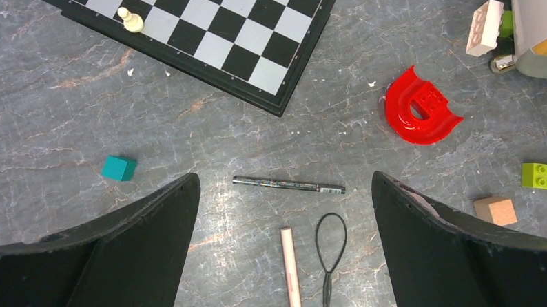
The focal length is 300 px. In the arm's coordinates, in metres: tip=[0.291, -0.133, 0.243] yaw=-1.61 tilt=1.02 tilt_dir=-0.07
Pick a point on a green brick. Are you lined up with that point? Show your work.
Green brick: pixel (542, 176)
Going straight down, the gripper lands at: (278, 182)
Gap right in the picture: about 0.337 m
Gap up in the picture: about 0.004 m
Picture right, in the arm's axes = (cos(yaw), sin(yaw)) = (cos(-1.61), sin(-1.61)) = (-0.039, -0.999)
Picture up, in the arm's axes = (-sin(yaw), cos(yaw)) = (0.999, -0.039)
Move = gap right * picture right + gap up * picture up = 0.337 * (-0.039, -0.999) + 0.004 * (0.999, -0.039) = (-0.009, -0.337) m
Goal = tip + move = (0.291, -0.133) + (-0.009, -0.337) = (0.282, -0.470) m
Length of the move = sqrt((-0.009)^2 + (-0.337)^2) = 0.337 m
Lined up (within 0.02 m)? 0.337 >= 0.02, so no
